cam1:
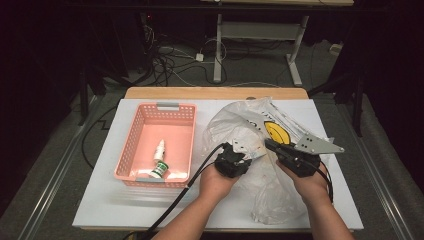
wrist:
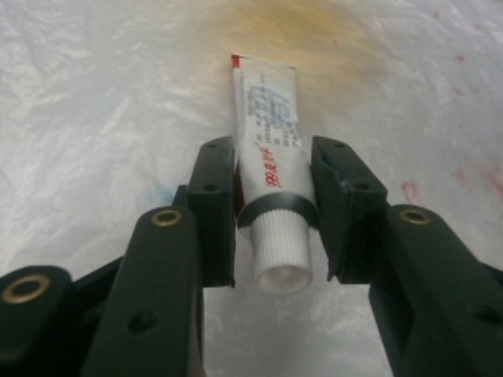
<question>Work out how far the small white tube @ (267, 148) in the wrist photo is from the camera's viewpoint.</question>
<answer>around 4.1 in</answer>
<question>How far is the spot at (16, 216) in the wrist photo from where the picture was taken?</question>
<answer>around 5.1 in</answer>
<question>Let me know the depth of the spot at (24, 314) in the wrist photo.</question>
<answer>around 2.0 in</answer>
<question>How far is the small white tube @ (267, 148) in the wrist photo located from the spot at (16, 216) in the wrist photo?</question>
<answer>around 3.9 in</answer>
